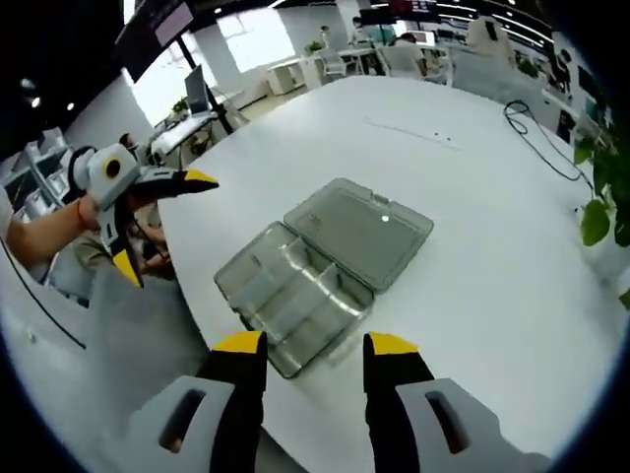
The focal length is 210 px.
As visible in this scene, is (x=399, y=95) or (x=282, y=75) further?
(x=282, y=75)

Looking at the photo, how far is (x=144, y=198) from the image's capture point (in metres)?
0.211

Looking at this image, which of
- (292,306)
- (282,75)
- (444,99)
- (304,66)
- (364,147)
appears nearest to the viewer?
(292,306)

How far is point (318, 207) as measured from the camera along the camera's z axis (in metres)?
0.288

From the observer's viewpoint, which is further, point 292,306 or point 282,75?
point 282,75

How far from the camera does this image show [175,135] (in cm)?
68.2

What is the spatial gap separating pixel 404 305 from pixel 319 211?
0.536 ft

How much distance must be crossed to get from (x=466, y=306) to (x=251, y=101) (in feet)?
17.307

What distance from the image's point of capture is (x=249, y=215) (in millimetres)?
360

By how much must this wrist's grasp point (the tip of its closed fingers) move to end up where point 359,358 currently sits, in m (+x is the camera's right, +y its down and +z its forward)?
(0.041, 0.058, 0.062)

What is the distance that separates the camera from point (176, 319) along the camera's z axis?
0.259m

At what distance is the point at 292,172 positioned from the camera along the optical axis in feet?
1.319

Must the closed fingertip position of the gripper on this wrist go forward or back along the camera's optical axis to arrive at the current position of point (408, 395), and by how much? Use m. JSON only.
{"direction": "back", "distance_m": 0.075}

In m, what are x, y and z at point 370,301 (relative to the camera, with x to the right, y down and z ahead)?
(0.049, 0.054, 0.179)

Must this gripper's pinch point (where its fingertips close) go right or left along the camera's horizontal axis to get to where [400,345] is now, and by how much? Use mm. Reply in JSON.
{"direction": "right", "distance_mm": 37}

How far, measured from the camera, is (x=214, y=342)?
232 millimetres

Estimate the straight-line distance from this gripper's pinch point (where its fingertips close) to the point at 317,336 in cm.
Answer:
9.5

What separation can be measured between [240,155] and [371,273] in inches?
19.93

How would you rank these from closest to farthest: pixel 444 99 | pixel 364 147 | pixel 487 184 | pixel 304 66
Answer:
pixel 487 184 < pixel 364 147 < pixel 444 99 < pixel 304 66

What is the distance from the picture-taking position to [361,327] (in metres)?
0.206

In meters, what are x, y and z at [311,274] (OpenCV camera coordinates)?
(-0.006, 0.042, 0.258)

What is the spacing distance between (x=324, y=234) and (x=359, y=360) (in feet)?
0.499

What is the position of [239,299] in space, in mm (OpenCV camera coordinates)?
(-83, 63, 210)

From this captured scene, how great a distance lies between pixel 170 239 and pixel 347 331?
1.418 feet

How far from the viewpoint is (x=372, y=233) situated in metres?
0.245

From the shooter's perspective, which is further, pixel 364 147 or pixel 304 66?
pixel 304 66

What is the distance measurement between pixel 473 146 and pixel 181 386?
1.814 feet
